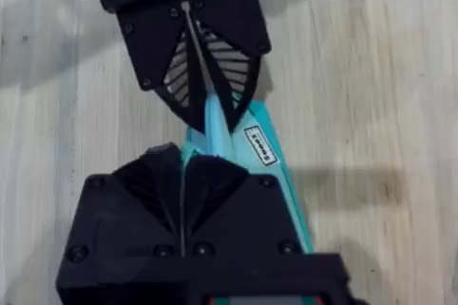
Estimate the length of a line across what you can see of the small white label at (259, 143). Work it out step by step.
Real span ≈ 3.1 cm
Edges: (250, 127), (271, 164)
Apparent span = sqrt((271 - 250)^2 + (164 - 127)^2) = 43 px
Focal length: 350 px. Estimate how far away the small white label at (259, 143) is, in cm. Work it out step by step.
Depth = focal length * real span / apparent span = 350 * 3.1 / 43 = 25.2 cm
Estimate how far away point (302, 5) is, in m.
0.320
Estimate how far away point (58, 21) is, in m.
0.367
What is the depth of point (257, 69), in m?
0.225
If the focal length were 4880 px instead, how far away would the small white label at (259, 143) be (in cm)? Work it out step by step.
Depth = focal length * real span / apparent span = 4880 * 3.1 / 43 = 351.8 cm
